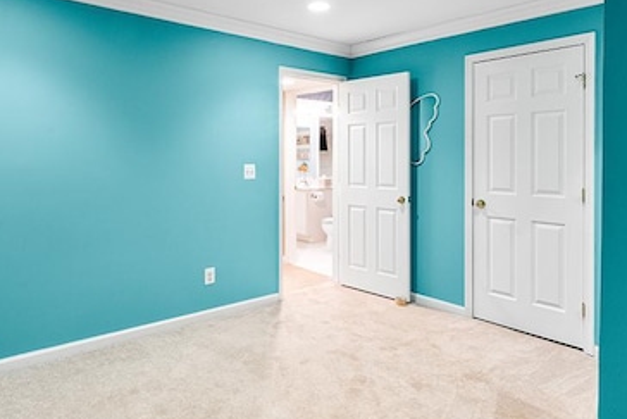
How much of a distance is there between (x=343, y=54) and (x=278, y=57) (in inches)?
34.6

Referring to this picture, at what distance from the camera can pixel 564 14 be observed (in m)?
3.42

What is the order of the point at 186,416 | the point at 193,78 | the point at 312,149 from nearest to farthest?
the point at 186,416, the point at 193,78, the point at 312,149

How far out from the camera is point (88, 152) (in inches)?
121

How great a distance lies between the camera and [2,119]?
2677 millimetres

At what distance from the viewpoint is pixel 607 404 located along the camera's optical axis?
1.88 m

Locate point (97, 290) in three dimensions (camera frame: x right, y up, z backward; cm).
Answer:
(-151, -56, -318)

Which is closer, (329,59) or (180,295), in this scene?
(180,295)

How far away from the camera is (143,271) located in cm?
342

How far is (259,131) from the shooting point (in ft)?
13.4

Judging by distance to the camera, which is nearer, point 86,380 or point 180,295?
point 86,380

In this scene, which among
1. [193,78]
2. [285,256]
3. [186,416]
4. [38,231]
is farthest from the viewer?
[285,256]

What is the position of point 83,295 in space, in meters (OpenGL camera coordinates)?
(-1.58, -0.58, -3.12)

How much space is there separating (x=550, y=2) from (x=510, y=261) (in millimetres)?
1927

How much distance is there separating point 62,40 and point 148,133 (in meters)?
0.84

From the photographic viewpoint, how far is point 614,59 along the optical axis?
1.78 meters

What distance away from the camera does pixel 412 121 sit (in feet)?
14.3

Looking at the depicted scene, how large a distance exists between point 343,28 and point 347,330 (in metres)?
2.56

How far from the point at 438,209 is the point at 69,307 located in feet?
9.93

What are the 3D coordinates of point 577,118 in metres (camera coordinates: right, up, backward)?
(1.81, 0.64, -3.37)

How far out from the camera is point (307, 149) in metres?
7.82

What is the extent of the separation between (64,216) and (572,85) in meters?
3.60
